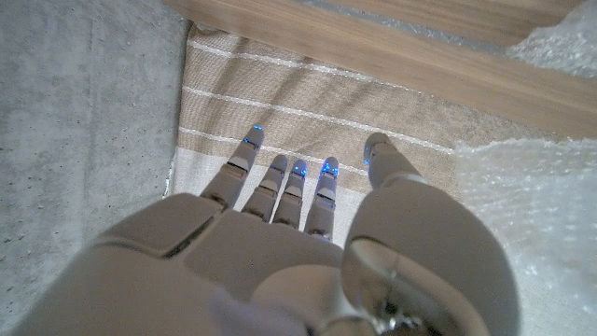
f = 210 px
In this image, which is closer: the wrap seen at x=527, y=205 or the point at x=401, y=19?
The point at x=401, y=19.
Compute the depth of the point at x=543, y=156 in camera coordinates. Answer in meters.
0.477 meters.
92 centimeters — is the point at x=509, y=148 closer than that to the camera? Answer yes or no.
Yes.
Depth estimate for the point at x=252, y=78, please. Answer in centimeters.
56.3 centimeters.
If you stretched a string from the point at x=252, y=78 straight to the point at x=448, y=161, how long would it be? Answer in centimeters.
54.4 centimeters.
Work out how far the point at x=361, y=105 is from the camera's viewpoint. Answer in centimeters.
52.8 centimeters.
